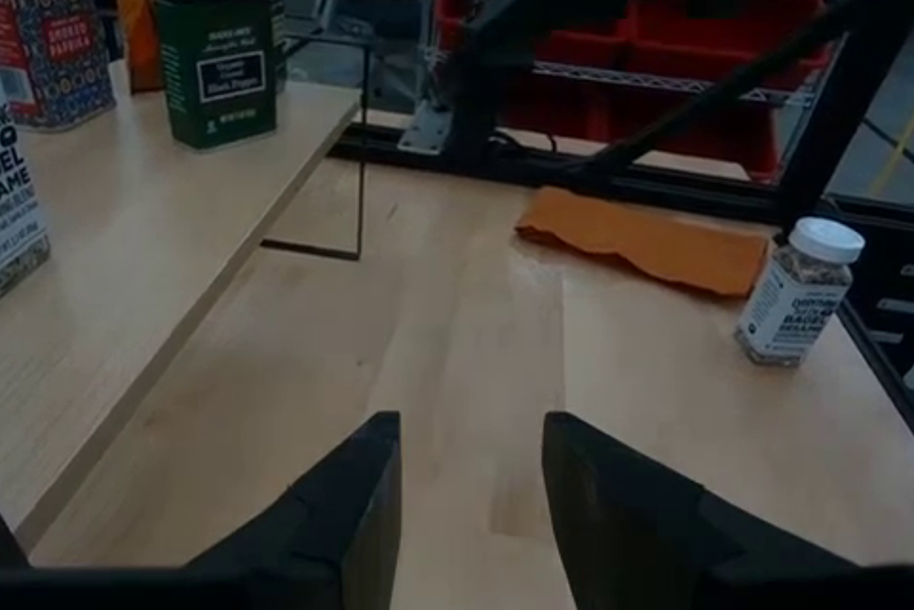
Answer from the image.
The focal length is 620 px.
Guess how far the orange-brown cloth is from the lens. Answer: 60.1 cm
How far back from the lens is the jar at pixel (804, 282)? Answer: 43.8 cm
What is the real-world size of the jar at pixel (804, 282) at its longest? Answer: 11.6 cm
